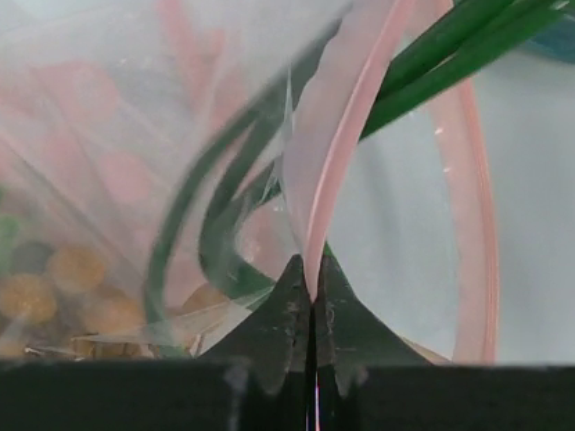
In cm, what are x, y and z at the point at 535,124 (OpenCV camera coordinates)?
(15.3, -5.7, 32.2)

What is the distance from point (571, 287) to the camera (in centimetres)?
30.9

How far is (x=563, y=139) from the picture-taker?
12.65 inches

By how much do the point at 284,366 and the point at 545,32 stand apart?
0.25m

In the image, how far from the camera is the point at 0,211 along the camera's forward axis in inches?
12.79

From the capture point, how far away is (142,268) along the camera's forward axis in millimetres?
320

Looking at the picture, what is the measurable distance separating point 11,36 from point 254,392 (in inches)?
13.57

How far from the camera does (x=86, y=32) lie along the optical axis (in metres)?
0.33

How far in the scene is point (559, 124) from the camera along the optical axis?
0.32m

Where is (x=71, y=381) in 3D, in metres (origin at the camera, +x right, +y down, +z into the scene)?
(-0.013, 0.010, 0.035)

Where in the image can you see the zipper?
[349, 117]

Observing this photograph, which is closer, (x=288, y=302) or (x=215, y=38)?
(x=288, y=302)

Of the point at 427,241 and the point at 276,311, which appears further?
the point at 427,241

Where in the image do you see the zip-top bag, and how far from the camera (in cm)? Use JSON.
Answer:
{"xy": [79, 103], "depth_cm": 32.9}

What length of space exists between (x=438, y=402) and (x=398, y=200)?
287 millimetres

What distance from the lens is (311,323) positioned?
0.326 ft

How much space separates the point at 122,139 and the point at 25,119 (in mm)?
57

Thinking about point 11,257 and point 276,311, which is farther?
point 11,257

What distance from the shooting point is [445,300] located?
0.31m
